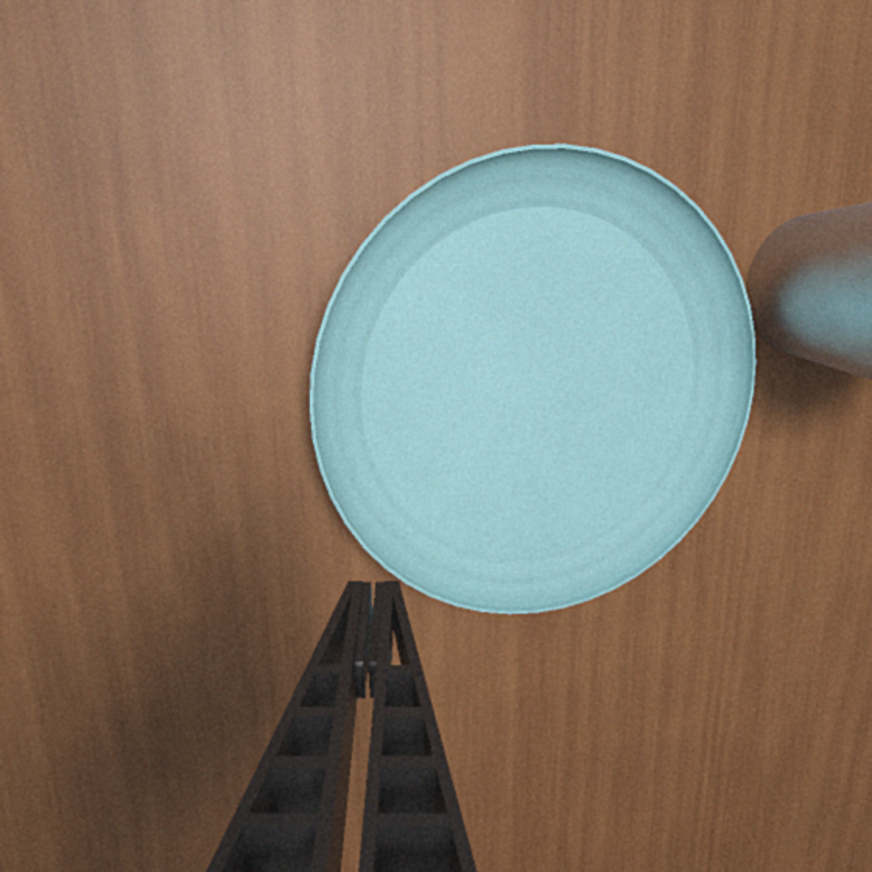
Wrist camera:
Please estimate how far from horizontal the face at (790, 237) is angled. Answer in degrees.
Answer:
84 deg
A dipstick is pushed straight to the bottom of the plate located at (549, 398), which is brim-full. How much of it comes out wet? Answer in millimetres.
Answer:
16 millimeters
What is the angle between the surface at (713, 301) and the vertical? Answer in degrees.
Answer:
62 deg
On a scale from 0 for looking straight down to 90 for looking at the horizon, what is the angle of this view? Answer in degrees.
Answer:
20 deg
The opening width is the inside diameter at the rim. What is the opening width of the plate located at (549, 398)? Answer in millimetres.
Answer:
211 millimeters
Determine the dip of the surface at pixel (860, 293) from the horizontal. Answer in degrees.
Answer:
86 deg
